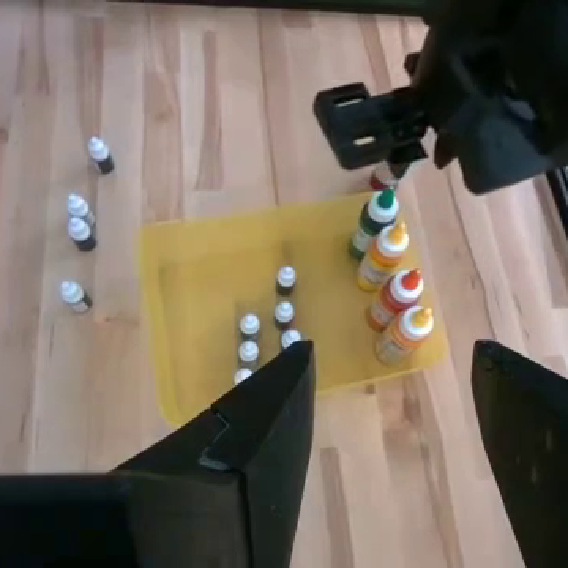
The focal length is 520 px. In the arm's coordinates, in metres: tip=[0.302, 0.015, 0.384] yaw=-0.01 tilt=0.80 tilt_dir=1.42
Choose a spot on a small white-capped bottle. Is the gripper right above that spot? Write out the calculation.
Small white-capped bottle: at (76, 297)
Spot straight below the gripper: (305, 480)
Offset right in the picture ≈ -0.216 m
Offset up in the picture ≈ 0.151 m
Picture right, in the arm's axes = (cos(yaw), sin(yaw)) = (cos(-0.01), sin(-0.01)) = (1.000, -0.010)
Picture up, in the arm's axes = (-sin(yaw), cos(yaw)) = (0.010, 1.000)
Move = offset right × picture right + offset up × picture up = -0.216 × (1.000, -0.010) + 0.151 × (0.010, 1.000) = (-0.214, 0.153) m
New position = tip + move = (0.302, 0.015) + (-0.214, 0.153) = (0.088, 0.168) m
Distance to move = √((-0.214)² + 0.153²) = 0.263 m
Lined up (within 0.02 m)? 0.263 ≥ 0.02, so no
